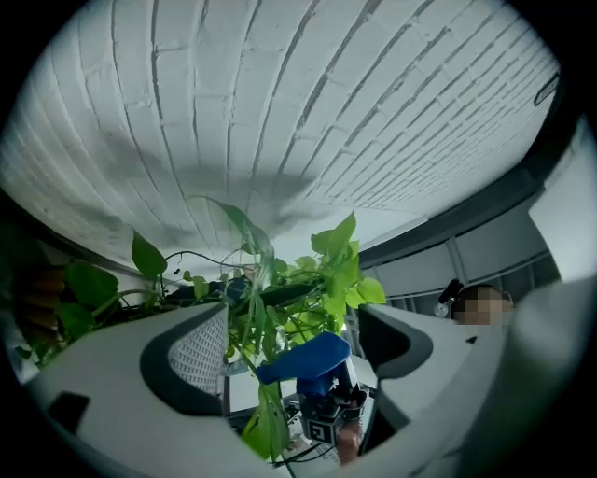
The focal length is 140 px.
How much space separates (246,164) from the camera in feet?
1.03

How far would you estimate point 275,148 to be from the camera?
11.52 inches

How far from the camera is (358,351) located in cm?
302.1

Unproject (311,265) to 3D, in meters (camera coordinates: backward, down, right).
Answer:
(-0.817, 0.169, 0.080)

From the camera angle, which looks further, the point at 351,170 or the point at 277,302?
the point at 277,302

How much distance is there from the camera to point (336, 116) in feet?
0.78

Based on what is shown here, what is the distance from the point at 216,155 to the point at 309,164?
0.24 meters

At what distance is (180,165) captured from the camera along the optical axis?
0.816 ft

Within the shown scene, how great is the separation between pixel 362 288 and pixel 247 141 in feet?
2.56

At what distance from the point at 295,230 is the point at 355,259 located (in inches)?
18.38

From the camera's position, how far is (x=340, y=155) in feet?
1.15

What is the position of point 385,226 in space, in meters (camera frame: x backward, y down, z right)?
(-1.287, -0.109, 0.893)

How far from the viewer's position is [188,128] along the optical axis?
0.18 meters

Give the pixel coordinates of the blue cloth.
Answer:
(304,358)

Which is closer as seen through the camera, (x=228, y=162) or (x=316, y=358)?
(x=316, y=358)

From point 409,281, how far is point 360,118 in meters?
2.37

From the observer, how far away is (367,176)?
465 millimetres

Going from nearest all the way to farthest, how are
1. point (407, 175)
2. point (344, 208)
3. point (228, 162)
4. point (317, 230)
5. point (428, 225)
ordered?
point (228, 162), point (407, 175), point (344, 208), point (317, 230), point (428, 225)
